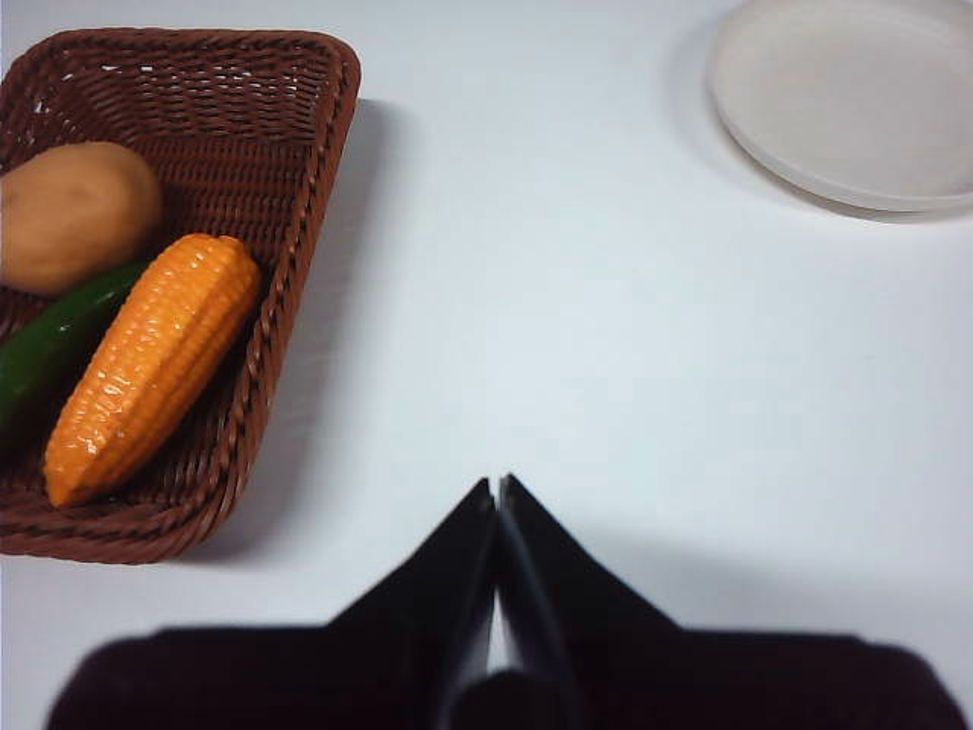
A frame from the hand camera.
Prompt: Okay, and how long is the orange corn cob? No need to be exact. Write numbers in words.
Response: thirteen centimetres

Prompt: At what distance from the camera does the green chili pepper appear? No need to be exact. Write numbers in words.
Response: thirty centimetres

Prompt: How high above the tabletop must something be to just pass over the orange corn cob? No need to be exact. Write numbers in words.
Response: seven centimetres

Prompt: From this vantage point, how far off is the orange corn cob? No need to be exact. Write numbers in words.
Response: twenty-nine centimetres

